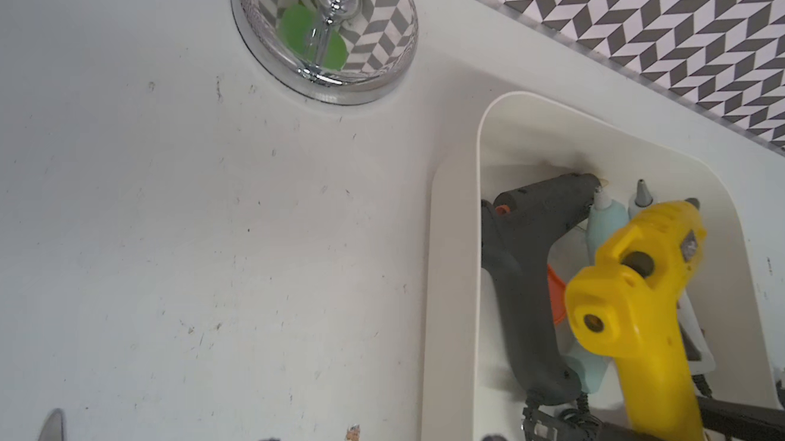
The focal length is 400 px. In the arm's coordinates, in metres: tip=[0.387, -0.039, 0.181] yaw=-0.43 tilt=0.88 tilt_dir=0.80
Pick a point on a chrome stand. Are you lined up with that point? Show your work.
Chrome stand: at (325, 15)
Spot straight below the gripper: (243, 387)
Error right in the picture ≈ 0.041 m
Error up in the picture ≈ 0.252 m
Picture right, in the arm's axes = (cos(yaw), sin(yaw)) = (cos(-0.43), sin(-0.43)) = (0.909, -0.417)
Picture up, in the arm's axes = (-sin(yaw), cos(yaw)) = (0.417, 0.909)
Move = error right × picture right + error up × picture up = 0.041 × (0.909, -0.417) + 0.252 × (0.417, 0.909) = (0.142, 0.212) m
Target = tip + move = (0.387, -0.039) + (0.142, 0.212) = (0.529, 0.173) m
Length of the move = √(0.142² + 0.212²) = 0.255 m
Lined up (within 0.02 m)? 0.255 ≥ 0.02, so no
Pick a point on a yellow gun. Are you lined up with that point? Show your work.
Yellow gun: at (622, 295)
Spot straight below the gripper: (243, 387)
Error right in the picture ≈ 0.144 m
Error up in the picture ≈ 0.039 m
Picture right, in the arm's axes = (cos(yaw), sin(yaw)) = (cos(-0.43), sin(-0.43)) = (0.909, -0.417)
Picture up, in the arm's axes = (-sin(yaw), cos(yaw)) = (0.417, 0.909)
Move = error right × picture right + error up × picture up = 0.144 × (0.909, -0.417) + 0.039 × (0.417, 0.909) = (0.147, -0.025) m
Target = tip + move = (0.387, -0.039) + (0.147, -0.025) = (0.534, -0.064) m
Length of the move = √(0.147² + (-0.025)²) = 0.149 m
Lined up (within 0.02 m)? 0.149 ≥ 0.02, so no
